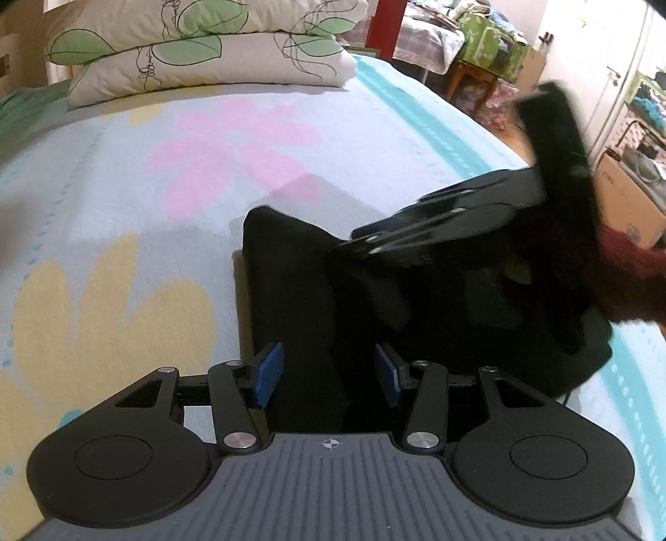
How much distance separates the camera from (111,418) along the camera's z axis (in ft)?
0.202

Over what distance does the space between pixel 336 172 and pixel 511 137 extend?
82.63 inches

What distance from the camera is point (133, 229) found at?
257 millimetres

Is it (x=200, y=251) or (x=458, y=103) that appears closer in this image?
(x=200, y=251)

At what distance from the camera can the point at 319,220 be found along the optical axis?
0.965 feet

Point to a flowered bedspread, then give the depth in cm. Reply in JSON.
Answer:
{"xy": [125, 200], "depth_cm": 27.6}

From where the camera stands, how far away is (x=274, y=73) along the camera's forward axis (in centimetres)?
53.8

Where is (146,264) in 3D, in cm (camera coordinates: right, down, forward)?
(-15.6, -1.8, 23.7)

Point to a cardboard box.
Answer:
(624, 204)

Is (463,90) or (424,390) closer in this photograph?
(424,390)

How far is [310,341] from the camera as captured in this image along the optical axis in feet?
0.648

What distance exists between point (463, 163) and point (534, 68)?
2336 mm

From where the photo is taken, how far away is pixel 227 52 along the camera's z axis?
18.98 inches

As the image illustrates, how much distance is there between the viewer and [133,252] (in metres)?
0.242

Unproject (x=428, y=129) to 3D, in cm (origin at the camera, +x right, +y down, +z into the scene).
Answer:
(18.8, -29.3, 51.3)

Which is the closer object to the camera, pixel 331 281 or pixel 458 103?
pixel 331 281

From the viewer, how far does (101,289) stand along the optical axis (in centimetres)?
21.3

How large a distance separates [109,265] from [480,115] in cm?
210.3

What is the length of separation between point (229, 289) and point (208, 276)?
2.2 centimetres
